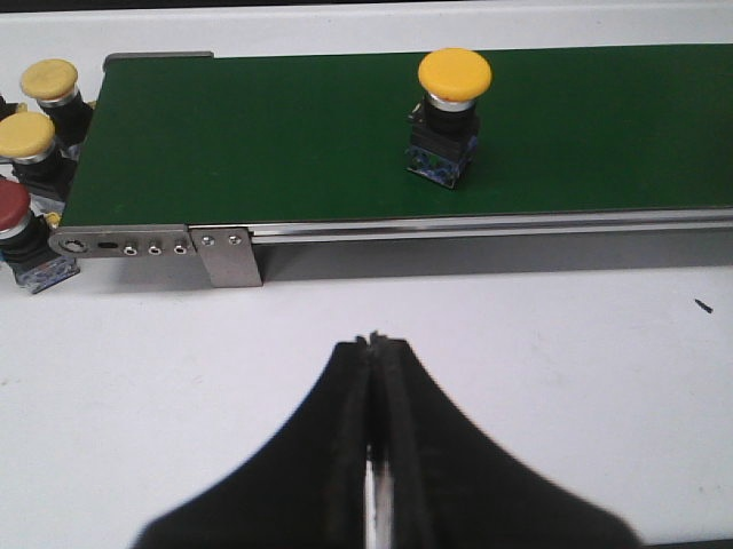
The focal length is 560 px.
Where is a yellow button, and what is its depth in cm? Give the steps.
Location: (454, 73)
Edge pixels: (418, 74), (491, 74)
Apparent size = 491 − 418 = 73 px
Real size ≈ 3.9 cm
Depth = focal length × real size / apparent size = 560 × 3.9 / 73 = 29.9 cm
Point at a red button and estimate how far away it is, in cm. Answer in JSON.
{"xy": [14, 195], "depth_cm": 33.2}
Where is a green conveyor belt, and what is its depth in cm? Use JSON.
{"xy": [247, 140], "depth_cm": 36.7}
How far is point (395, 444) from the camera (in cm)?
7.9
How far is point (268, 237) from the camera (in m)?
0.340
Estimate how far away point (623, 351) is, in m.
0.363
